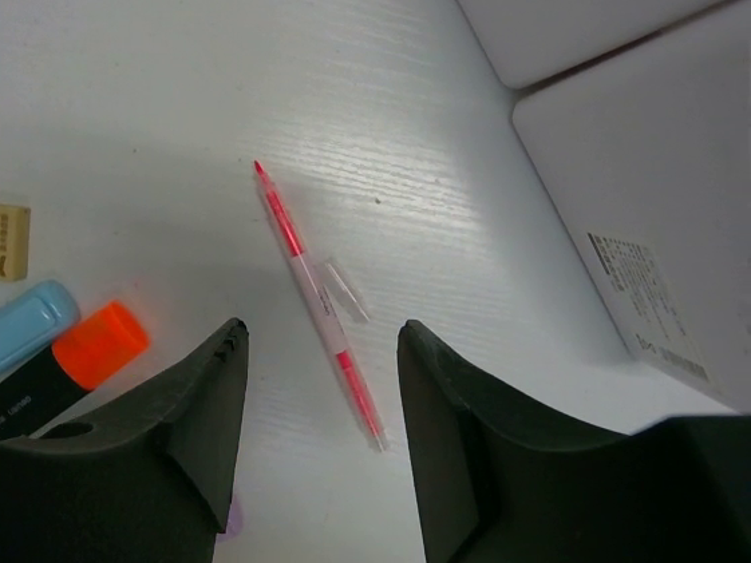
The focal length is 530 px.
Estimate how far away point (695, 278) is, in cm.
17.1
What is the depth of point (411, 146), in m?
0.24
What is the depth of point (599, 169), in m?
0.19
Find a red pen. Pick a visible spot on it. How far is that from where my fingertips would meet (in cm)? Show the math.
Where the fingertips would meet: pixel (322, 332), depth ≈ 14.9 cm
Red pen: pixel (320, 309), depth ≈ 23.9 cm
Forward = object depth - fingertip depth = 23.9 - 14.9 = 9.0 cm
Right of the fingertips ≈ -0.2 cm
Down from the fingertips ≈ 0.4 cm
Total distance = √(forward² + right² + down²) = √(9.0² + (-0.2)² + 0.4²) = 9.0 cm
